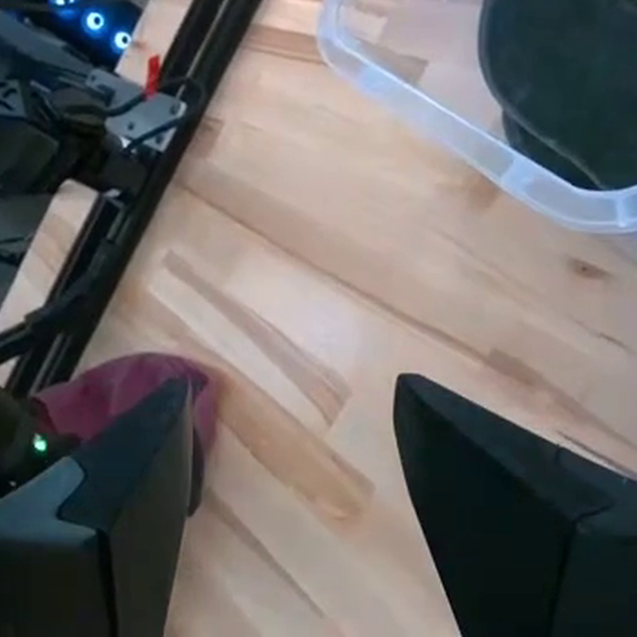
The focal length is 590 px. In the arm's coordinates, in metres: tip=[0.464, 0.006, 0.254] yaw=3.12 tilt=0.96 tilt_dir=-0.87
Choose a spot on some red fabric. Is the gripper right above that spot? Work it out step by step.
Red fabric: at (82, 403)
Spot straight below the gripper: (629, 460)
Offset right in the image ≈ -0.398 m
Offset up in the image ≈ 0.059 m
Image right, in the arm's axes = (cos(yaw), sin(yaw)) = (cos(3.12), sin(3.12)) = (-1.000, 0.022)
Image up, in the arm's axes = (-sin(yaw), cos(yaw)) = (-0.022, -1.000)
Move = offset right · image right + offset up · image up = -0.398 · (-1.000, 0.022) + 0.059 · (-0.022, -1.000) = (0.397, -0.068) m
Target = tip + move = (0.464, 0.006) + (0.397, -0.068) = (0.861, -0.062) m
Distance to move = √(0.397² + (-0.068)²) = 0.403 m
Lined up (within 0.02 m)? 0.403 ≥ 0.02, so no
